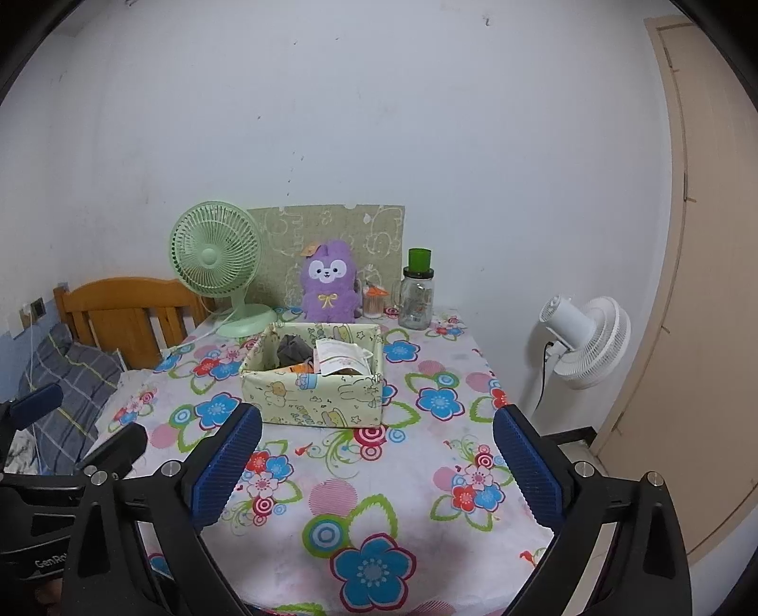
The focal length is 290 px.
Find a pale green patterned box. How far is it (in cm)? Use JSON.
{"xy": [313, 396], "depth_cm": 37.1}
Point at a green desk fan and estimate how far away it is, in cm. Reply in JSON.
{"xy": [218, 266], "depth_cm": 53.1}
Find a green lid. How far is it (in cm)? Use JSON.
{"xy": [419, 260], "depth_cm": 64.0}
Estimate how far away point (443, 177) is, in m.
0.674
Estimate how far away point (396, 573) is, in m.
0.213
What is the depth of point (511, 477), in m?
0.318
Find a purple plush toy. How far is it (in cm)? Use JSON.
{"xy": [329, 281], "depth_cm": 67.7}
